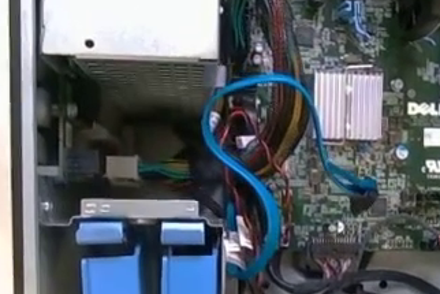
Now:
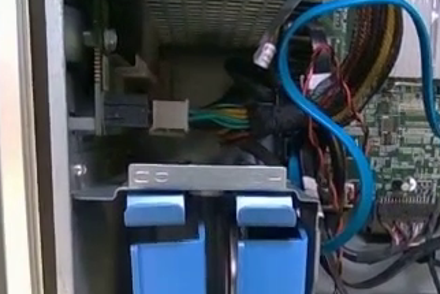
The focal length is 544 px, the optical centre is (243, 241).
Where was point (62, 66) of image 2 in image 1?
[32, 129]
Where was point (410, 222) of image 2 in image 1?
[339, 258]
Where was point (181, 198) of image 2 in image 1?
[120, 224]
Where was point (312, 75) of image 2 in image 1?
[241, 137]
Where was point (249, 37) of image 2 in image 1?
[194, 109]
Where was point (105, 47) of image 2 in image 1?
[68, 116]
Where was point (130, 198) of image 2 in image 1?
[81, 224]
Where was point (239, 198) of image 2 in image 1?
[164, 224]
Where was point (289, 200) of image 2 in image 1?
[201, 225]
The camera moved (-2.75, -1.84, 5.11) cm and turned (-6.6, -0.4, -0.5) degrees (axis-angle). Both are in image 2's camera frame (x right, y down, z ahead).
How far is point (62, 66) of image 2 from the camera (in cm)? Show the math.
In image 1: (32, 129)
Lens distortion: small
With the camera's turn undone = (32, 129) rotated by (6.6, 0.4, 0.5) degrees = (31, 60)
Parallax in x = 31 - 62 = -31 px
Pixels from centre = 31 - 243 = -212 px
Depth = (focal length · move right - pixels from centre · move ahead) / parallax = (544 · (-2.75) - (-212) · 5.11) / (-31) = (-1496 - (-1083.32)) / (-31) = -412.68 / (-31) = 13.3 cm
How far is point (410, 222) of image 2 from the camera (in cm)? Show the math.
In image 1: (339, 258)
Lens distortion: small
With the camera's turn undone = (339, 258) rotated by (6.6, 0.4, 0.5) degrees = (343, 196)
Parallax in x = 343 - 410 = -67 px
Pixels from centre = 343 - 243 = 100 px
Depth = (focal length · move right - pixels from centre · move ahead) / parallax = (544 · (-2.75) - 100 · 5.11) / (-67) = (-1496 - 511) / (-67) = -2007 / (-67) = 30.0 cm
